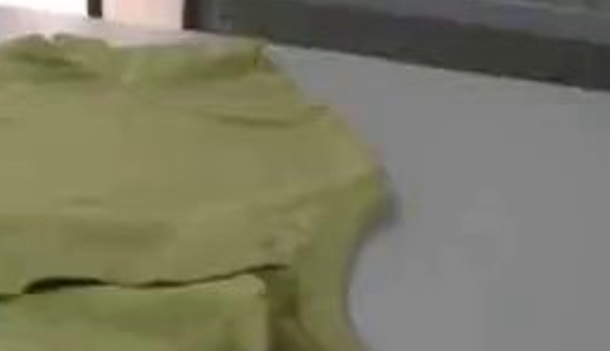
the point at x=402, y=10 vs the point at x=359, y=141 closest: the point at x=359, y=141
the point at x=321, y=176 depth value: 406 millimetres
direct distance the point at x=359, y=141–the point at x=535, y=69: 1071 millimetres
